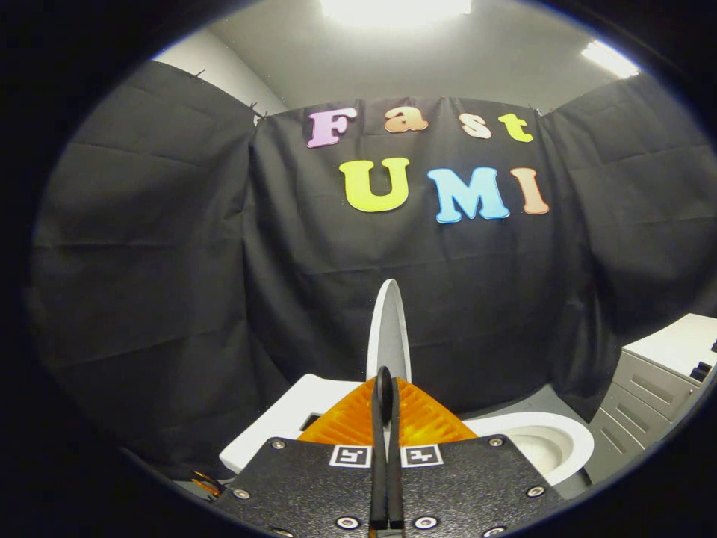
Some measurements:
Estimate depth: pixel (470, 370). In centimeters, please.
97.7 cm
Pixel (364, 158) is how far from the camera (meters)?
1.058 m
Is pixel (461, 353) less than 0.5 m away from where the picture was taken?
No
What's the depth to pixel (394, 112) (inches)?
42.2 in
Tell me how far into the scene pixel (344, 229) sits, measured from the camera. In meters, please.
1.031 m
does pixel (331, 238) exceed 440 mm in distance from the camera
Yes
